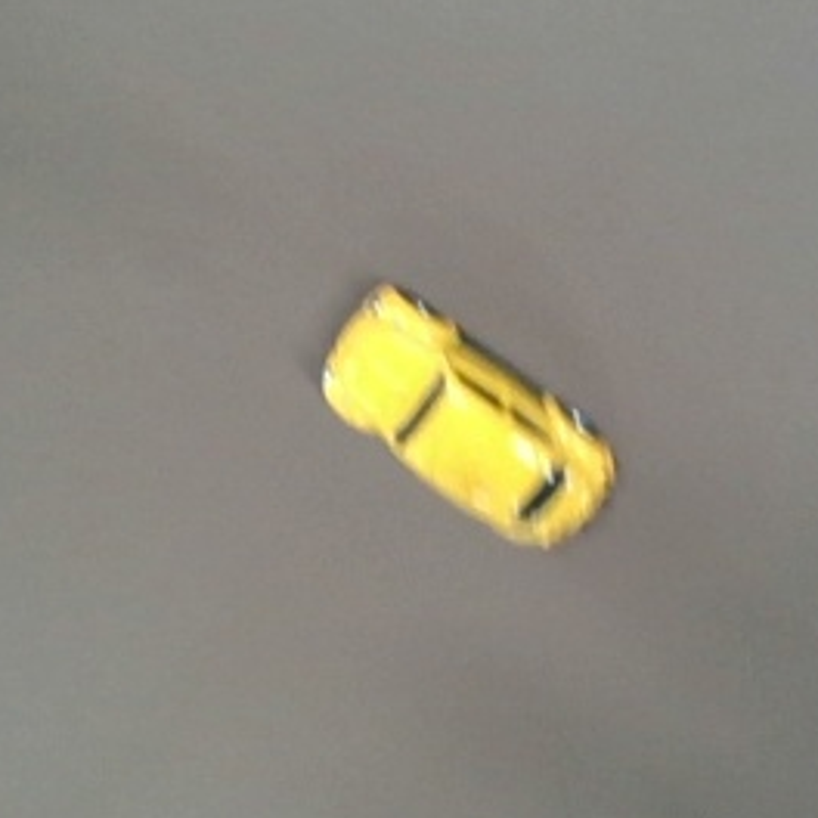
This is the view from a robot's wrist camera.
To grasp the small bright yellow beetle car located at x=407, y=379, the gripper must open about five centimetres.
At full length, the small bright yellow beetle car located at x=407, y=379 measures close to ten centimetres.
Measured from the camera, the small bright yellow beetle car located at x=407, y=379 is forty centimetres away.
